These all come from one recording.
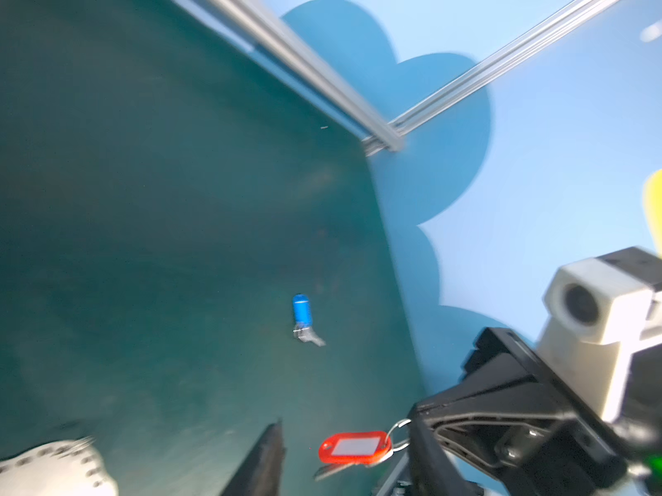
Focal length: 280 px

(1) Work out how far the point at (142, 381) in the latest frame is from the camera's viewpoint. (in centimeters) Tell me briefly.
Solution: Depth: 24.5 cm.
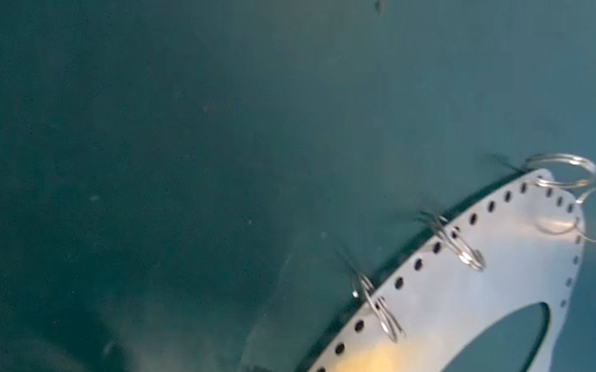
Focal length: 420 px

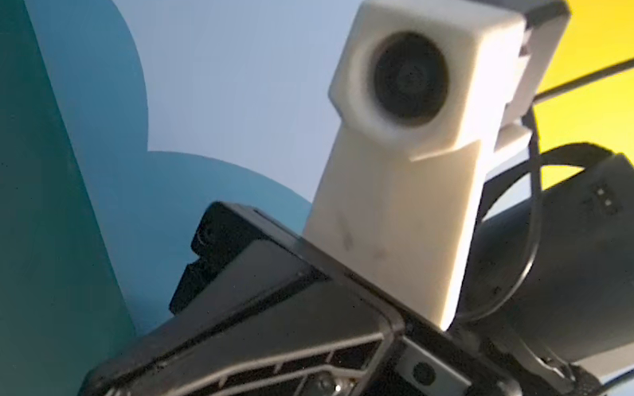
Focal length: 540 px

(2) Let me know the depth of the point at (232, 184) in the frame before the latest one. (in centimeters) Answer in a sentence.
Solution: It's 11.0 cm away.
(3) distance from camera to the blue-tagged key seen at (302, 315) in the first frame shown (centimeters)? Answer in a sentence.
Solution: I'd estimate 40.7 cm.
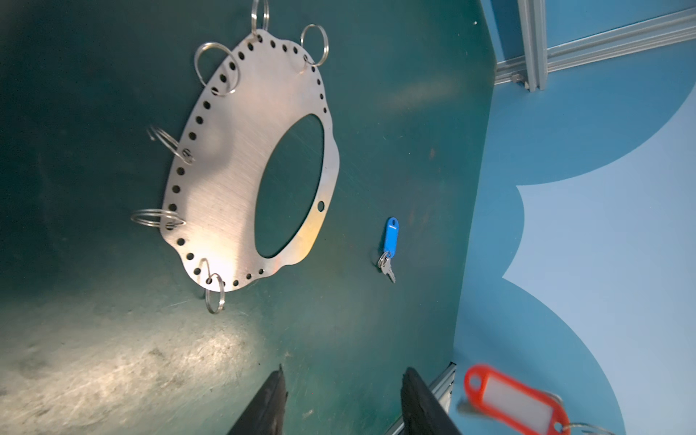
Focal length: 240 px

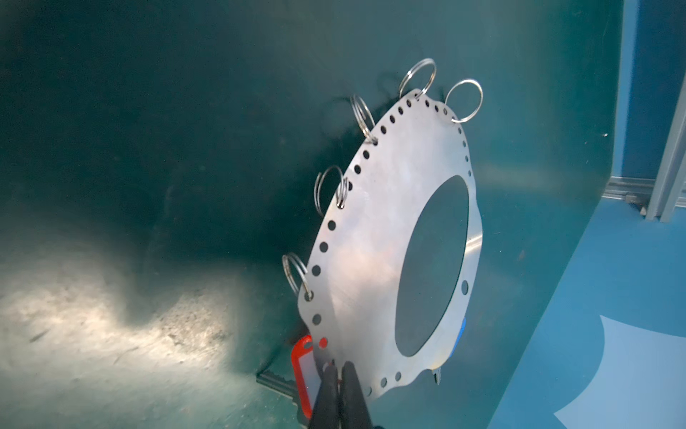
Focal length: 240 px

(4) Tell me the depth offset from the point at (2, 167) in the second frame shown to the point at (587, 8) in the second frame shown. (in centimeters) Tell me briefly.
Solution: About 10.1 cm further away.
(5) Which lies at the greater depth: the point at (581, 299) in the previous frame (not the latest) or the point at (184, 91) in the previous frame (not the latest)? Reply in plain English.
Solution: The point at (581, 299) in the previous frame (not the latest), by depth.
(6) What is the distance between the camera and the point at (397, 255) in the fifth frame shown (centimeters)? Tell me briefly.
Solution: 15.3 cm or so.
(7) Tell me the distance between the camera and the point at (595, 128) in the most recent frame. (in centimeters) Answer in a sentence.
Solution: It's 33.8 cm away.
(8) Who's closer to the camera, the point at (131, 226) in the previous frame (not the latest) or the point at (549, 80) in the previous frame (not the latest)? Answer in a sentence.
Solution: The point at (131, 226) in the previous frame (not the latest) is in front.
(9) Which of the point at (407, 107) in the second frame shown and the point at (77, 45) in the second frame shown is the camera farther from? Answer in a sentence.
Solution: The point at (407, 107) in the second frame shown is further.
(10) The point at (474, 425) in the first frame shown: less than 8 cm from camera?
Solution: nope
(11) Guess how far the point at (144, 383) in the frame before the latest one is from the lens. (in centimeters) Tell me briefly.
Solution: Roughly 13.5 cm.
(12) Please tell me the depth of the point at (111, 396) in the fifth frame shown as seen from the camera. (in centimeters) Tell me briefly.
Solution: Approximately 9.5 cm.
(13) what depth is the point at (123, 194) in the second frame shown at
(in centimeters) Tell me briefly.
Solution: Maybe 9.6 cm.
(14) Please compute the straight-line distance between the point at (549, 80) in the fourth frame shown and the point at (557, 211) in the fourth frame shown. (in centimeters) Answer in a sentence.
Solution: It comes to 27.1 cm.
